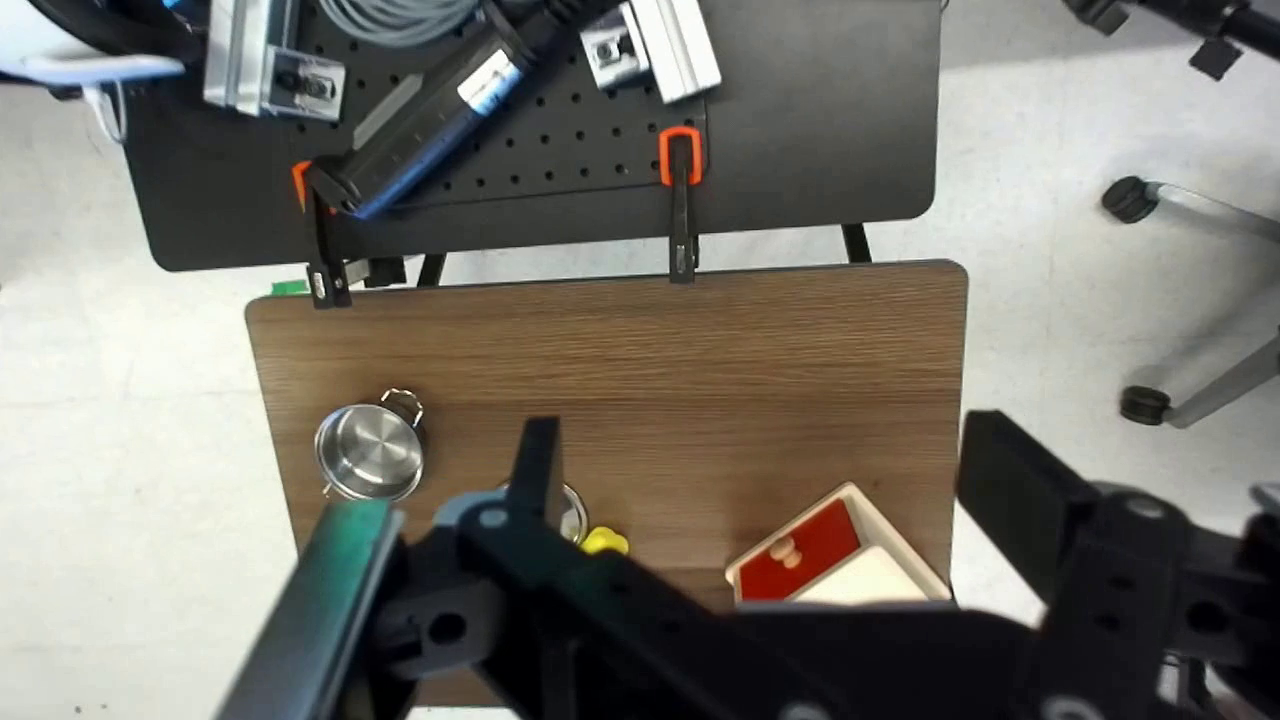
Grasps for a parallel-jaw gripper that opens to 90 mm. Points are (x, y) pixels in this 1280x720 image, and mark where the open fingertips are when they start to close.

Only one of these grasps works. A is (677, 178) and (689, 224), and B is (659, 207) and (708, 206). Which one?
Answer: B

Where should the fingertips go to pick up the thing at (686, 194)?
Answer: [[660, 201], [707, 200]]

